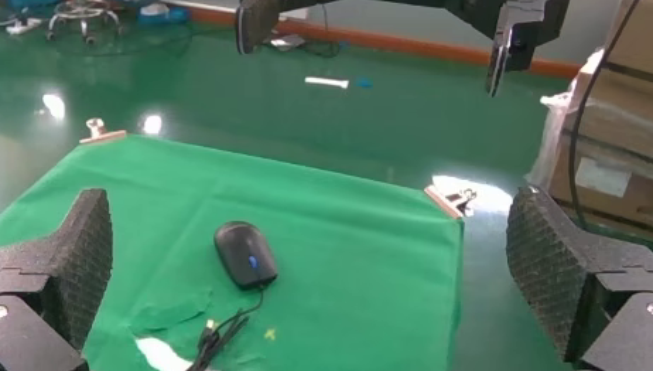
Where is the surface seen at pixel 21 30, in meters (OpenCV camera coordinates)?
(-1.491, -0.758, 2.868)

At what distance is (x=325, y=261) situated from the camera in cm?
76.7

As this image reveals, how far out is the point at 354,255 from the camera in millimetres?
778

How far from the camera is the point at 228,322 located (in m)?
0.67

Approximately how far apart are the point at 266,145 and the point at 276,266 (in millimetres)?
1551

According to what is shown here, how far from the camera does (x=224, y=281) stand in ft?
2.38

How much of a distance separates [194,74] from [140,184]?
1915mm

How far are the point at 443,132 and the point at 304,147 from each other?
55.9 centimetres

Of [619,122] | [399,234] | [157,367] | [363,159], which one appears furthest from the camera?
[363,159]

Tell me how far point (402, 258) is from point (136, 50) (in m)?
2.38

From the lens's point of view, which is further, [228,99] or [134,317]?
[228,99]

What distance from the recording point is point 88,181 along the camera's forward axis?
0.86m

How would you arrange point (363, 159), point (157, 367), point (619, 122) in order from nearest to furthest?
point (157, 367)
point (619, 122)
point (363, 159)

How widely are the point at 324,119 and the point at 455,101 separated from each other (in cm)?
60.4

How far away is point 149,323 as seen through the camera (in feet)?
2.18

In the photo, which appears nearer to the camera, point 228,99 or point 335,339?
point 335,339

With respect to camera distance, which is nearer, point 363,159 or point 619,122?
point 619,122

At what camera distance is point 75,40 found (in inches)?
111.36

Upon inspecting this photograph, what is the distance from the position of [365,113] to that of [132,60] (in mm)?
1106

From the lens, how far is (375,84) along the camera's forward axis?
8.970 ft

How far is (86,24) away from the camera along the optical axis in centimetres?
304.3

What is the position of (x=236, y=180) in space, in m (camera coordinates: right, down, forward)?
(-0.131, -0.007, 0.885)

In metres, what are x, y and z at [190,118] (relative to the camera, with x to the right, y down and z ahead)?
(-0.536, -0.263, 2.368)
